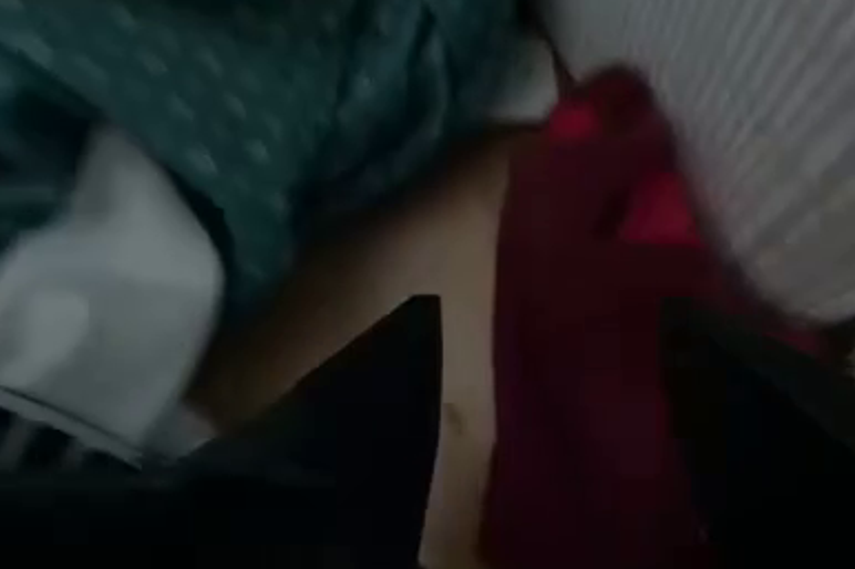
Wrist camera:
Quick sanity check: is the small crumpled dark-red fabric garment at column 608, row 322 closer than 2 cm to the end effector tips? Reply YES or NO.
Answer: NO
